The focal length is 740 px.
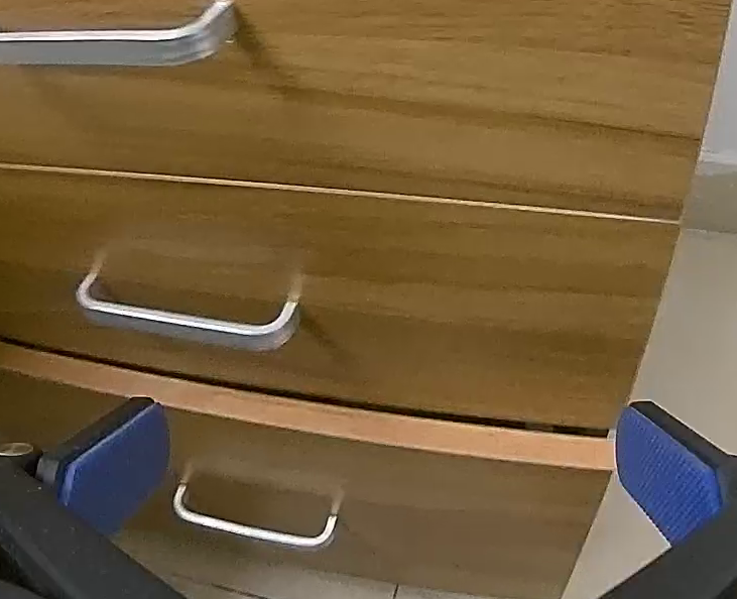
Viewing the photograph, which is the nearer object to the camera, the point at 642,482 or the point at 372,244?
the point at 642,482

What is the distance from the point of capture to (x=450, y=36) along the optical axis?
0.202 meters

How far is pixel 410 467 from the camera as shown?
363mm

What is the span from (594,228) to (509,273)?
1.48 inches

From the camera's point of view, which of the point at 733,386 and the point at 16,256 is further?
the point at 733,386

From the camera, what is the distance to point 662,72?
0.194 m

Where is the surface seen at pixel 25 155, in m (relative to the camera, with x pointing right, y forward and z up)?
(-0.140, 0.280, 0.056)

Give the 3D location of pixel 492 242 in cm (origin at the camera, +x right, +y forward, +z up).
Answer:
(4.3, 25.9, 2.0)

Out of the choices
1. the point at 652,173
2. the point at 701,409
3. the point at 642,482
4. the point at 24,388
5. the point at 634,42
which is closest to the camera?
the point at 642,482

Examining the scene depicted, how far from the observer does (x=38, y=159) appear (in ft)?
0.921

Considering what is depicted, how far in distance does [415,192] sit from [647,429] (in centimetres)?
14.9

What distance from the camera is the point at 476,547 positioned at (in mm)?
432

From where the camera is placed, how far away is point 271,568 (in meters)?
0.583

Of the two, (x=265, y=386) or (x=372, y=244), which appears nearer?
(x=372, y=244)

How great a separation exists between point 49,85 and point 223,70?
0.073 m

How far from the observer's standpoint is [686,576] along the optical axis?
66 mm

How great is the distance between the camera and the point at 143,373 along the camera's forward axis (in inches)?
15.12

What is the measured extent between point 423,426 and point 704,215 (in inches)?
22.02

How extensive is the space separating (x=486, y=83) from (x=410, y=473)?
0.217 meters

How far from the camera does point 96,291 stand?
33.2 cm

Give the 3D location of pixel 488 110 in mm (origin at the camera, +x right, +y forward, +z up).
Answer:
(36, 219, 56)

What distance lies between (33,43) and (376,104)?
4.37 inches

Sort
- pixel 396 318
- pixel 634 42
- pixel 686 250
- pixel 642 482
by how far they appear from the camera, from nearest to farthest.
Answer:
1. pixel 642 482
2. pixel 634 42
3. pixel 396 318
4. pixel 686 250
